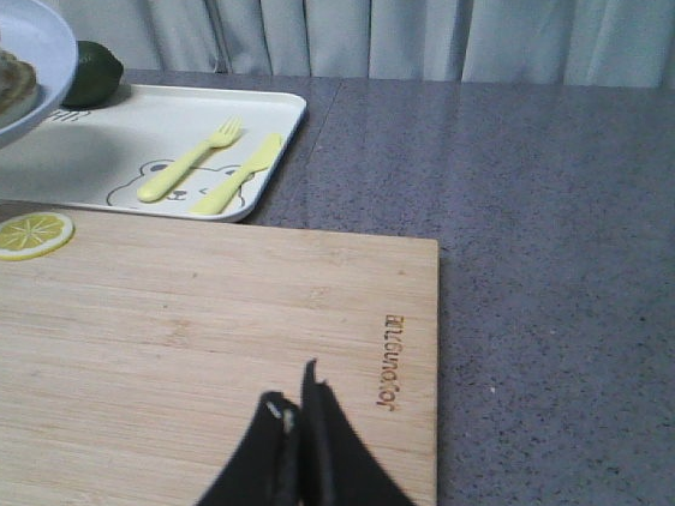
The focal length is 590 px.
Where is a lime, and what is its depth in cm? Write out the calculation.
Location: (100, 70)
Edges: (87, 107), (103, 45)
Apparent span = √((103 - 87)² + (107 - 45)²) = 64 px
Actual span ≈ 6.7 cm
Depth = focal length × actual span / apparent span = 590 × 6.7 / 64 = 61.8 cm
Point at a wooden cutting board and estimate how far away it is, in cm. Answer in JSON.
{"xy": [87, 379], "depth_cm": 30.7}
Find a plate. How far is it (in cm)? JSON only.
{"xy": [35, 34], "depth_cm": 47.9}
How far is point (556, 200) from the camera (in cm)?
47.0
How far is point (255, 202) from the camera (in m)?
0.457
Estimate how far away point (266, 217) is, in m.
0.463
